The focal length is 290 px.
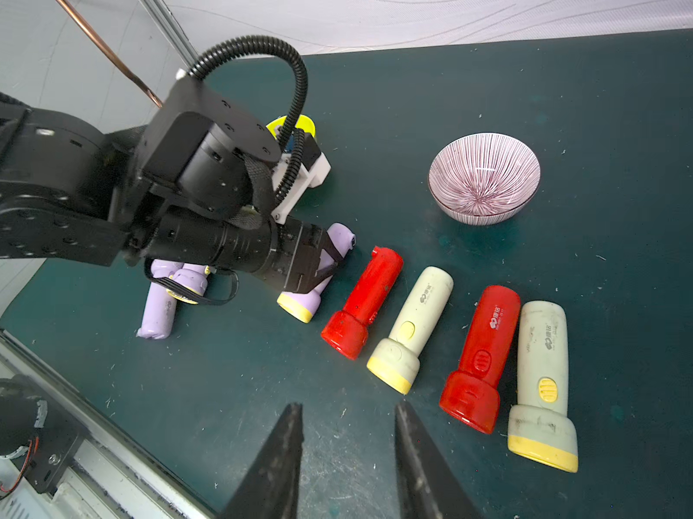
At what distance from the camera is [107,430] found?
1.206 ft

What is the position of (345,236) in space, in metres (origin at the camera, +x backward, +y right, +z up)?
(-0.346, -0.001, 0.026)

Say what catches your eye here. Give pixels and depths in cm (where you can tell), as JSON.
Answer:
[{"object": "mat", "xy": [591, 112], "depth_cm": 38.7}, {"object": "lilac flashlights", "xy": [299, 302]}]

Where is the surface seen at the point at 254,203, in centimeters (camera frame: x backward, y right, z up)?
(-20.3, -6.4, 3.7)

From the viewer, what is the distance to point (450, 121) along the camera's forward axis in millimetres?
446

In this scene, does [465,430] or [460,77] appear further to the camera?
[460,77]

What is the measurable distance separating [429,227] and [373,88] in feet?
1.00

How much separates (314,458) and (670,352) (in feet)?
1.10

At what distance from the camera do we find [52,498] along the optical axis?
34.7 centimetres

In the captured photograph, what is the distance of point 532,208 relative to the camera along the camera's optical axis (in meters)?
0.35

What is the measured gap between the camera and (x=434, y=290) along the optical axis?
0.980ft

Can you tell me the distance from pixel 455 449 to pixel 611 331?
178 millimetres

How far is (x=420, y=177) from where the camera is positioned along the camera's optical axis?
0.41 metres

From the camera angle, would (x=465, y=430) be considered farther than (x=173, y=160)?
Yes

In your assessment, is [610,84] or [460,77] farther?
[460,77]

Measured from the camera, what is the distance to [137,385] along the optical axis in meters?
0.39

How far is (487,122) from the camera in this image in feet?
1.40

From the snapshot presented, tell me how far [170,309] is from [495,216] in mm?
434
